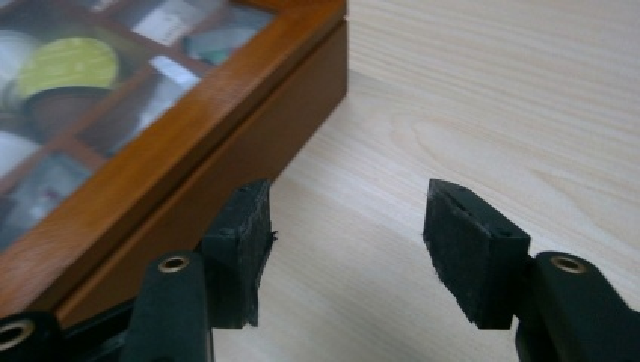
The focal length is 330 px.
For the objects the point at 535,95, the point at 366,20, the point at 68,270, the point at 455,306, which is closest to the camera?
the point at 68,270

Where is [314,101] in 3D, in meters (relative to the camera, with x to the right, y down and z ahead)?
(-0.003, -0.042, 0.176)

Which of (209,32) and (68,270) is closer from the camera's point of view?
(68,270)

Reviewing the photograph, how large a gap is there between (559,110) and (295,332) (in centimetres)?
19.2

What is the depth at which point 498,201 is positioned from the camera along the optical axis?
0.164 metres

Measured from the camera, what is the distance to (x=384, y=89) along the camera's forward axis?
0.211m

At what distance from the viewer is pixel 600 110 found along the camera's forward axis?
7.46 inches

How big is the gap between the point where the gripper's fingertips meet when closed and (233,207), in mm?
44

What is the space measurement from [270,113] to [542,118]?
6.22 inches

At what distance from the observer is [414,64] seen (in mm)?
221

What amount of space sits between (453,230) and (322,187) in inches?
3.96

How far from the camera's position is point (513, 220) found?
0.518 ft

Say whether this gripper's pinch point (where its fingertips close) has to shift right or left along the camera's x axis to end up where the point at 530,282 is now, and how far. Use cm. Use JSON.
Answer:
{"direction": "right", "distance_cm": 3.4}

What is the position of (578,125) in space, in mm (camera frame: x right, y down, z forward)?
(148, -31, 185)

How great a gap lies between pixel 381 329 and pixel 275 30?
13.9cm

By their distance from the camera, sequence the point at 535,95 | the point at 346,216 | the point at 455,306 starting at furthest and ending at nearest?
the point at 535,95
the point at 346,216
the point at 455,306

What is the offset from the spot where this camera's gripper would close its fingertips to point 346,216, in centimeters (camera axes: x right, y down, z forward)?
(0.5, 1.2, 5.4)

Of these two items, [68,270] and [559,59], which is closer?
[68,270]

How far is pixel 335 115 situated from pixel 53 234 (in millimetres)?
148

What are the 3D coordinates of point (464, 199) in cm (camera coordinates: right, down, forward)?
(3.7, 0.5, 8.3)

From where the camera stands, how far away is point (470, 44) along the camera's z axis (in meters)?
0.228

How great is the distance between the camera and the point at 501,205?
0.534 ft

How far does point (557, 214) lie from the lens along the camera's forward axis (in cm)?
15.8

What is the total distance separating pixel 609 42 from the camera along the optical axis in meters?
0.218

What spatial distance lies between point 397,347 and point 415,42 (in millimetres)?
197

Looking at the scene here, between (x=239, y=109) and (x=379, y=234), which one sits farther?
(x=379, y=234)

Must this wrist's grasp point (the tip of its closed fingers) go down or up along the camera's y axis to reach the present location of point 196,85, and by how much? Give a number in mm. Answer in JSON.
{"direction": "up", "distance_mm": 45}
